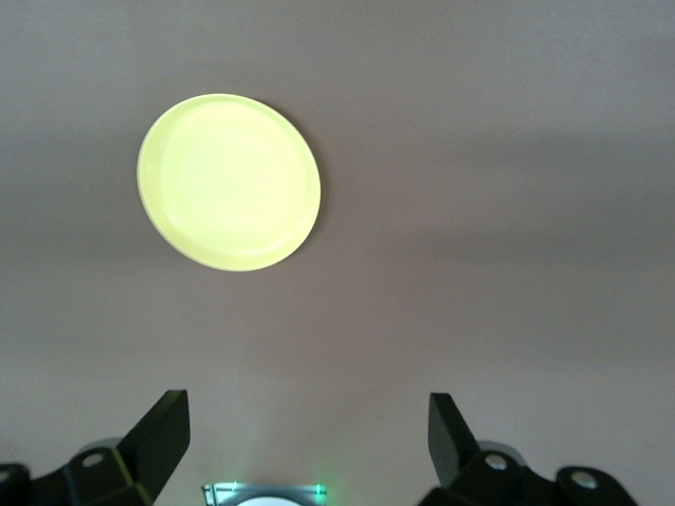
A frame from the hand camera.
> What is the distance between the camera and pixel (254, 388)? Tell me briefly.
Estimated at 55.7 cm.
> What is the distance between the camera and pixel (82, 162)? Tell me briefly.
Estimated at 42.6 cm.
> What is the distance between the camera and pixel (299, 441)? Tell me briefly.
Estimated at 60.1 cm.
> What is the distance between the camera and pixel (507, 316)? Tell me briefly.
Estimated at 50.2 cm.
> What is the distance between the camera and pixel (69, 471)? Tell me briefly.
Estimated at 10.2 cm.
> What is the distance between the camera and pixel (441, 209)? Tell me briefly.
Estimated at 44.4 cm.
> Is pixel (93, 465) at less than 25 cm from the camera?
Yes
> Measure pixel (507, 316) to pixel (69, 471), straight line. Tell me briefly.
~48.6 cm
